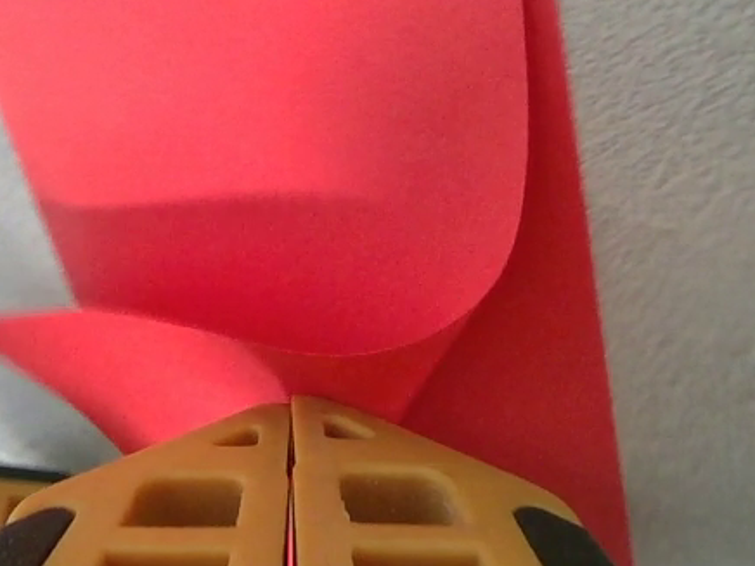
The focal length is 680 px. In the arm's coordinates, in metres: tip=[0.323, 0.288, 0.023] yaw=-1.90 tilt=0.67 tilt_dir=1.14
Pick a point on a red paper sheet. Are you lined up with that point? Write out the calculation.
Red paper sheet: pixel (257, 2)
Spot straight below the gripper: (322, 405)
Gap right in the picture ≈ -0.010 m
Gap up in the picture ≈ 0.056 m
Picture right, in the arm's axes = (cos(yaw), sin(yaw)) = (cos(-1.90), sin(-1.90)) = (-0.323, -0.946)
Picture up, in the arm's axes = (-sin(yaw), cos(yaw)) = (0.946, -0.323)
Move = gap right × picture right + gap up × picture up = -0.010 × (-0.323, -0.946) + 0.056 × (0.946, -0.323) = (0.056, -0.009) m
New position = tip + move = (0.323, 0.288) + (0.056, -0.009) = (0.379, 0.279) m
Length of the move = √(0.056² + (-0.009)²) = 0.057 m
Lined up (within 0.02 m)? 0.057 ≥ 0.02, so no
